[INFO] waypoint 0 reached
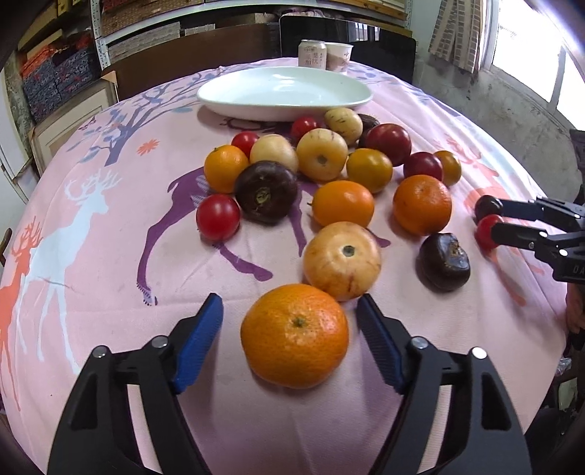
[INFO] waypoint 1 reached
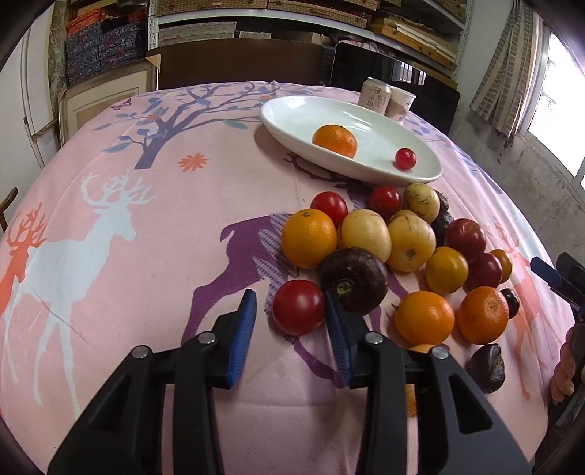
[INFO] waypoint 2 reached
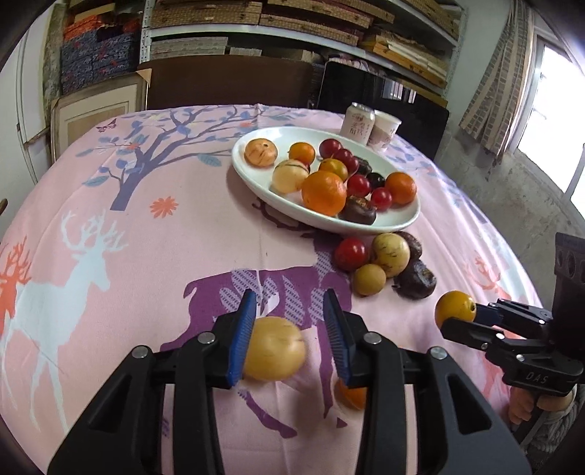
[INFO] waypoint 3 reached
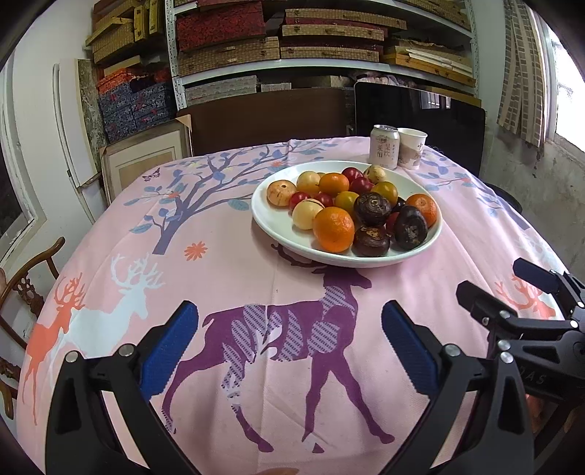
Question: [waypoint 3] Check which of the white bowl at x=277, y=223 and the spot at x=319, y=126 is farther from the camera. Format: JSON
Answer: {"estimate": "spot at x=319, y=126"}

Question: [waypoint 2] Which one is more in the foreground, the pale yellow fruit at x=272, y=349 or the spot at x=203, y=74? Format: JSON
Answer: {"estimate": "pale yellow fruit at x=272, y=349"}

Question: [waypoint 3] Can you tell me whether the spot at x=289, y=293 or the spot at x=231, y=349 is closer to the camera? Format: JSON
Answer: {"estimate": "spot at x=231, y=349"}

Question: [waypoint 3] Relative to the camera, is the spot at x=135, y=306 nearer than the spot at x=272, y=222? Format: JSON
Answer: {"estimate": true}

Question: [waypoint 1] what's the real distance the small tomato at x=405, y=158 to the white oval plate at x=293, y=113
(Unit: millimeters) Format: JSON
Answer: {"estimate_mm": 176}

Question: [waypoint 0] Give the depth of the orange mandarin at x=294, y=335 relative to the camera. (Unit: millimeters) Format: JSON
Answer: {"estimate_mm": 76}

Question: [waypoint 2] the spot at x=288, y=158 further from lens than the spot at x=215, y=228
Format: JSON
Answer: {"estimate": true}

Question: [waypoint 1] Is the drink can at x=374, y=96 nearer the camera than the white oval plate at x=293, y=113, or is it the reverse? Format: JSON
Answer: {"estimate": "white oval plate"}

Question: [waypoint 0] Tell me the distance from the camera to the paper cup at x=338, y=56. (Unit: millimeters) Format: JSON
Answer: {"estimate_mm": 385}

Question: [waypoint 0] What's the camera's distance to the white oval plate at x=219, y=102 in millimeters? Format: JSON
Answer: {"estimate_mm": 207}

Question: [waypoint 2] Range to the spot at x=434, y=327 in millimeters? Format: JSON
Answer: {"estimate_mm": 173}

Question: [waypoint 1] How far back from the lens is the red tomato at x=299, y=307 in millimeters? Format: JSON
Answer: {"estimate_mm": 109}

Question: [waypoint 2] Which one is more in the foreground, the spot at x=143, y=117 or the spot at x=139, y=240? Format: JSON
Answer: {"estimate": "spot at x=139, y=240"}

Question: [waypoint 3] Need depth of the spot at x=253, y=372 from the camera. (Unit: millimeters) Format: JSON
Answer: {"estimate_mm": 156}

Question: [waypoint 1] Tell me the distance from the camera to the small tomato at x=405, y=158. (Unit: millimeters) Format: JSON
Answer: {"estimate_mm": 245}

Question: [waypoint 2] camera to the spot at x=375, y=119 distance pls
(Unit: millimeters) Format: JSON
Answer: {"estimate_mm": 411}

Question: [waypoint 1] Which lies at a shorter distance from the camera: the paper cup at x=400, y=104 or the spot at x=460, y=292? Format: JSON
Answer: {"estimate": "spot at x=460, y=292"}

